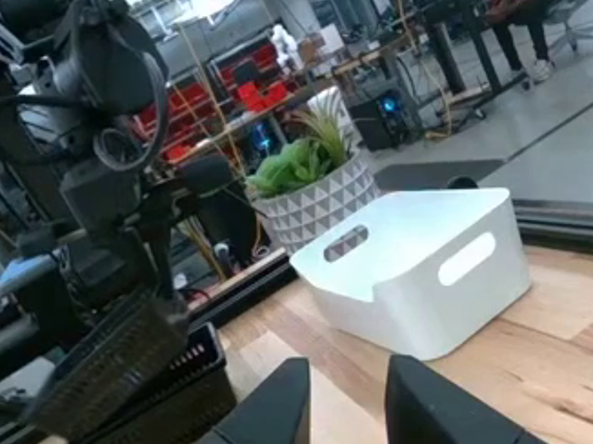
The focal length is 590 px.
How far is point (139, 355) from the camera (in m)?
0.476
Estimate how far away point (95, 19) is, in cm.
39.1
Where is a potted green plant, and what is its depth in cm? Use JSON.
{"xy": [313, 184], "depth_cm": 69.4}
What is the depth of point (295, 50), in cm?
401.8
